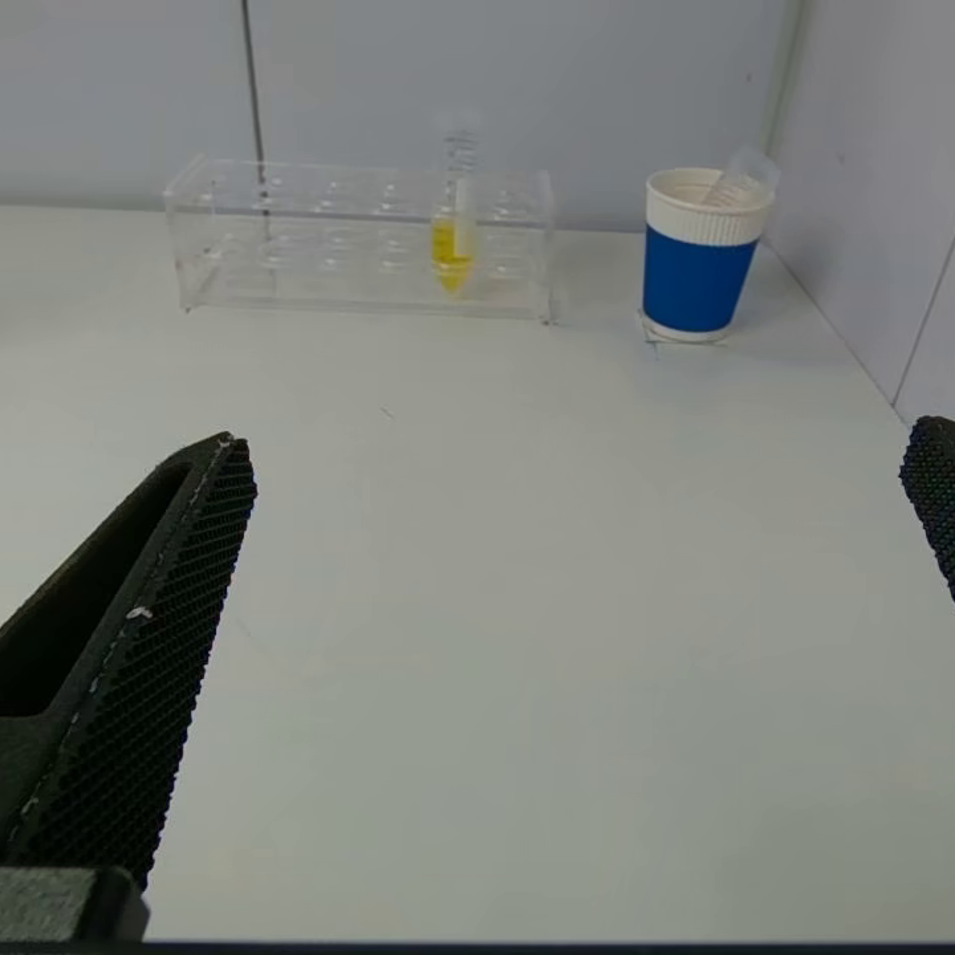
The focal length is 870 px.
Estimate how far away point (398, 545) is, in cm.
37.9
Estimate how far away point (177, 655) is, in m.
0.097
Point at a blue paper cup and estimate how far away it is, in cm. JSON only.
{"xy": [702, 236], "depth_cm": 50.4}
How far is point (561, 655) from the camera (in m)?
0.333
